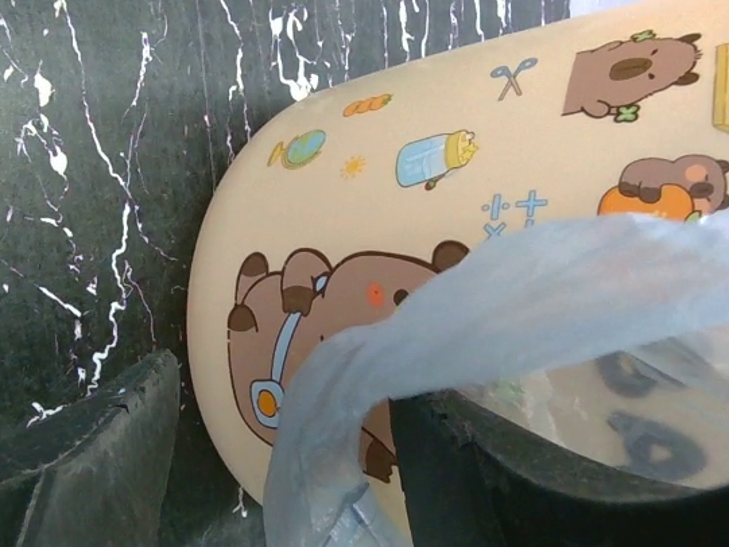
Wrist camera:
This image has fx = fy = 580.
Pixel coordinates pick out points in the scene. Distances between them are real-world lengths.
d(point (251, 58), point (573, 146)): 17 cm
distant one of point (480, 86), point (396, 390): point (480, 86)
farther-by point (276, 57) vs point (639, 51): 14 cm
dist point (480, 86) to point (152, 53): 12 cm
